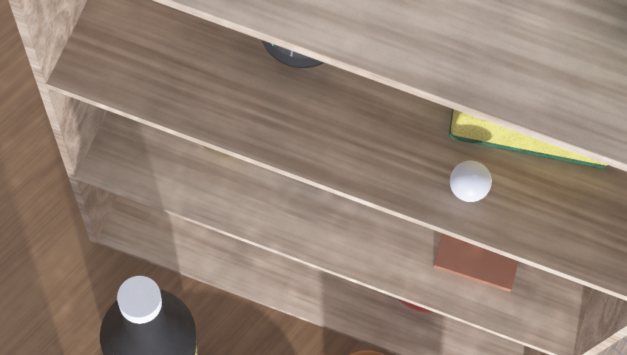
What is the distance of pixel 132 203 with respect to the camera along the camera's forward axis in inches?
42.27

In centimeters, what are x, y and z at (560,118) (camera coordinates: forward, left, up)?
(56.1, -13.0, 3.1)

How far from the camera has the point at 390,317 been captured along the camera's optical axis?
1055 millimetres

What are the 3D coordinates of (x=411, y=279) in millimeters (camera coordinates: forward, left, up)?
(888, -82, -85)

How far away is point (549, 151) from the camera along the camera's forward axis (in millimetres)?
735

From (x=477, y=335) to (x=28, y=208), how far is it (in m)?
0.467

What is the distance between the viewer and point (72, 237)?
1.063 m

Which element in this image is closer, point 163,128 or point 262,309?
point 163,128

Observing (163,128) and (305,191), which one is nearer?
(163,128)

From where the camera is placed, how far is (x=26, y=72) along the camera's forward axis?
1124 mm

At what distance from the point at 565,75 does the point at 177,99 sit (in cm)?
28.3

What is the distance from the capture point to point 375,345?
41.16 inches

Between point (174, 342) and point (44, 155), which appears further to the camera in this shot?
point (44, 155)

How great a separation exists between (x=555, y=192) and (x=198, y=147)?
0.322 m

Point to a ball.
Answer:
(470, 181)

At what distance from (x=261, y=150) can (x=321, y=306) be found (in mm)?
358

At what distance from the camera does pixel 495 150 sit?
745mm

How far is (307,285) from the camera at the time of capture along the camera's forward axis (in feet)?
3.474
